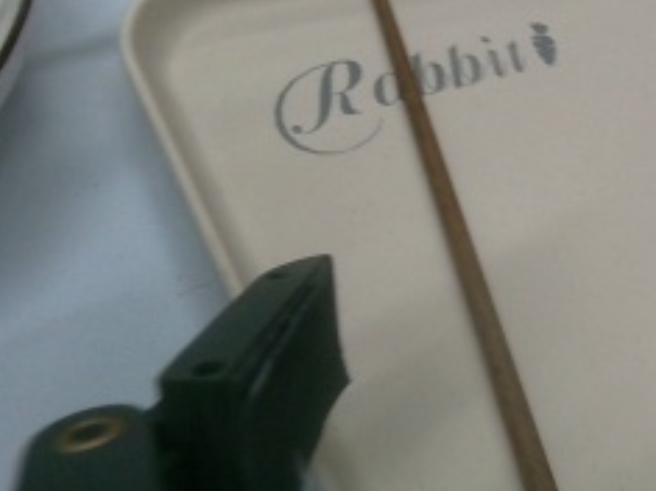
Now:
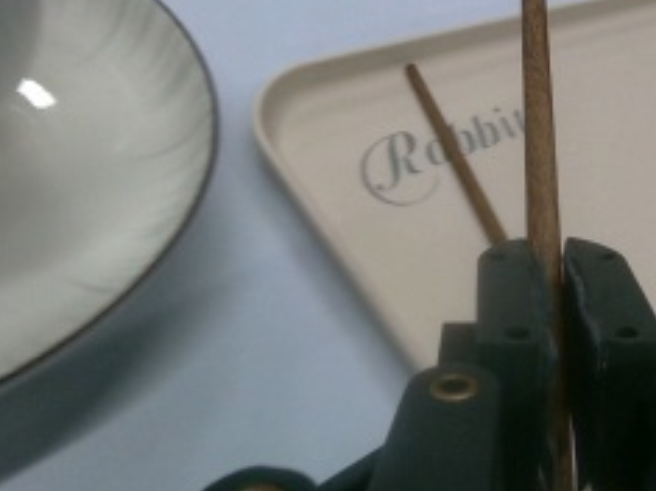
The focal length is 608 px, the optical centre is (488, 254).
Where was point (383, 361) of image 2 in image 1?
hidden
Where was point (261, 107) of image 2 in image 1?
[137, 15]
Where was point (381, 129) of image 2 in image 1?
[317, 55]
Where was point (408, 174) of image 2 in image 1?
[342, 114]
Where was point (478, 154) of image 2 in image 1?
[446, 95]
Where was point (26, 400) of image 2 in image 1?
out of view
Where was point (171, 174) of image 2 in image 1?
out of view
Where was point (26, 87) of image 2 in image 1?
out of view
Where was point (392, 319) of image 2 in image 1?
hidden
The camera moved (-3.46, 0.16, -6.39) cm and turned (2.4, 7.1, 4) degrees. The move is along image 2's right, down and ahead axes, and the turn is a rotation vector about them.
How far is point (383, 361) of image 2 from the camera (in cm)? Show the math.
In image 1: hidden, so can't triangulate
Depth by eye ≈ 18.8 cm
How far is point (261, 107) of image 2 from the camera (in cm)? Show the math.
In image 1: (137, 15)
Lens distortion: small
Without the rotation = (137, 15) rotated by (-2.4, -7.1, -4) degrees = (18, 54)
Shift in x = 18 - 261 = -243 px
Pixels from centre = 18 - 488 = -470 px
Depth = (focal length × move right - pixels from centre × move ahead) / shift = (608 × (-3.46) - (-470) × (-6.39)) / (-243) = (-2103.68 - 3003.3) / (-243) = -5106.98 / (-243) = 21.0 cm
